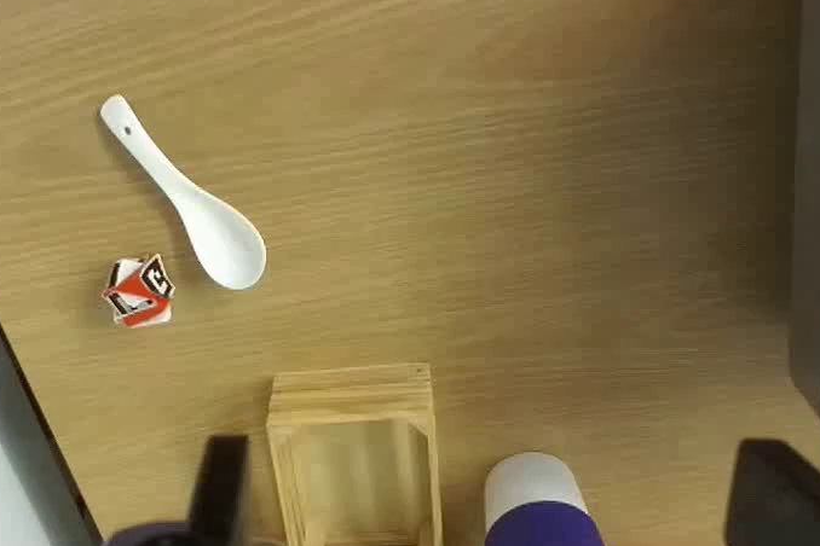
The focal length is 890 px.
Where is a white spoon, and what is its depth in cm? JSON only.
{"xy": [225, 238], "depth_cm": 56.2}
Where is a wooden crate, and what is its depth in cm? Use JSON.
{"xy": [348, 419], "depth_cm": 59.4}
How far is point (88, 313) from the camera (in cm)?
61.0
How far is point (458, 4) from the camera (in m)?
0.497
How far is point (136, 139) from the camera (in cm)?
53.1
